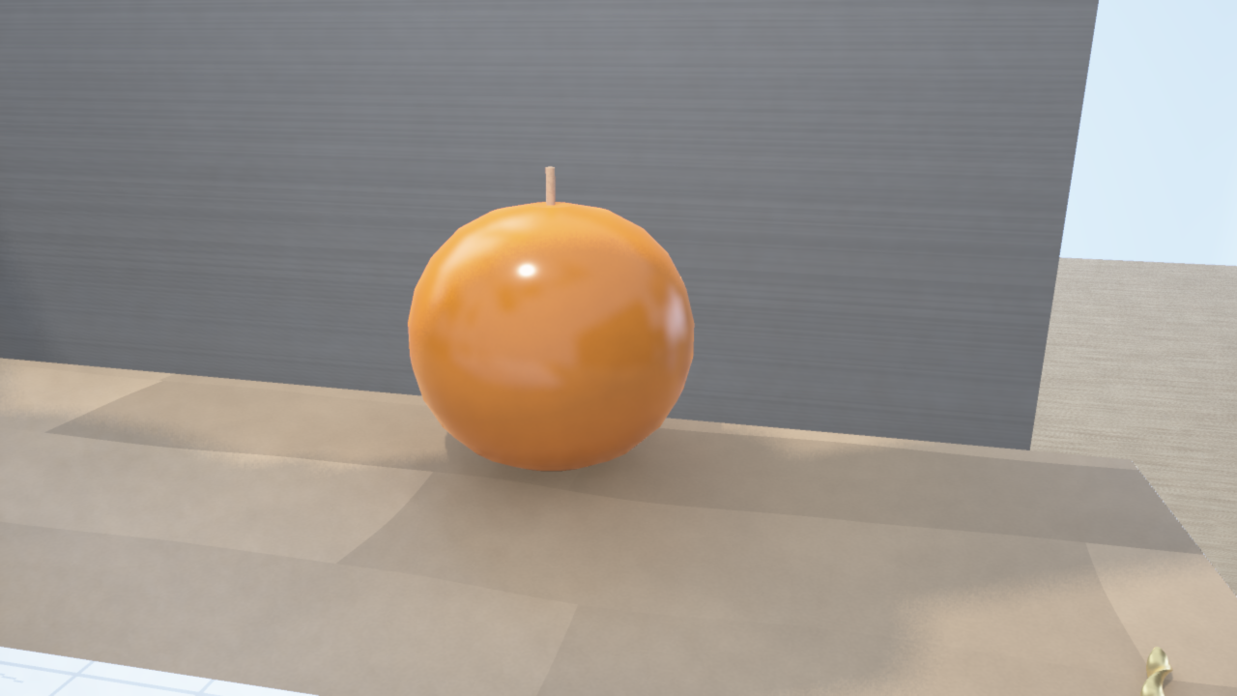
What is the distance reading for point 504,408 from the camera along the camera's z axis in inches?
8.85

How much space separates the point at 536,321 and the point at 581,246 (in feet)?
0.077

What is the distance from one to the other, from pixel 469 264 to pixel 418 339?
2.5cm

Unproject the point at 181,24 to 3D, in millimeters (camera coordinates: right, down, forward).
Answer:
(-232, -171, 476)

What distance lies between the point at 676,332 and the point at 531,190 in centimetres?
24.2

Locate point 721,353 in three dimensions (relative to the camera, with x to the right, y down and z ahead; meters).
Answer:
(0.053, 0.003, 0.461)

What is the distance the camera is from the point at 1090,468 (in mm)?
263

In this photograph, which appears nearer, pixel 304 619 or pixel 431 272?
pixel 304 619

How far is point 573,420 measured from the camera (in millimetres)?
226

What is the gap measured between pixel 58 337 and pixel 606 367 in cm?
47.5

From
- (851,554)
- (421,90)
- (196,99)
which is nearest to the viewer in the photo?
(851,554)

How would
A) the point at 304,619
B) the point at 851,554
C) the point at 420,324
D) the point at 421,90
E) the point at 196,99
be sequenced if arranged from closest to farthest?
the point at 304,619 → the point at 851,554 → the point at 420,324 → the point at 421,90 → the point at 196,99

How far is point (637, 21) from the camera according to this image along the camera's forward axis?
1.390 feet

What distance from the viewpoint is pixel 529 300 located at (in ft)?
0.721

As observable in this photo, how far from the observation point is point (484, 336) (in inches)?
8.70

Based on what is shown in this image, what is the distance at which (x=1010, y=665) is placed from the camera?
0.175 metres

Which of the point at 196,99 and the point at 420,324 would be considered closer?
the point at 420,324

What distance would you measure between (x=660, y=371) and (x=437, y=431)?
0.089 m

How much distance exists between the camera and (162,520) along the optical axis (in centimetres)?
22.9

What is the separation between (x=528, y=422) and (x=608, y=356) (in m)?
0.026

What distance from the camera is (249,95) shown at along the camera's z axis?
478 millimetres

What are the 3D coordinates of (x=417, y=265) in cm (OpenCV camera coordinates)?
(-10.8, -4.5, 48.5)
